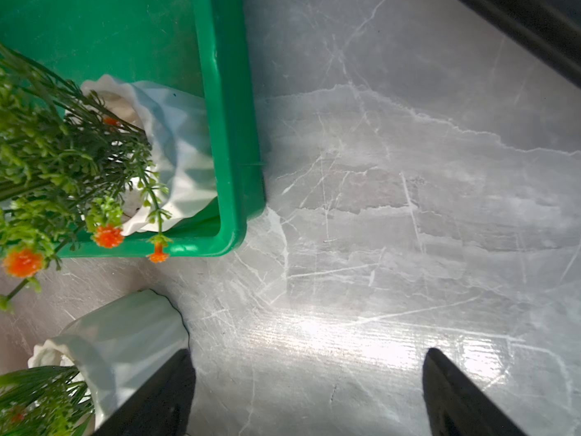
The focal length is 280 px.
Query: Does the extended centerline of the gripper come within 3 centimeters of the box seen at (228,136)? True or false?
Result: False.
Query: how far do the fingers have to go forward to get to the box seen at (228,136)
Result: 8.9 centimeters.
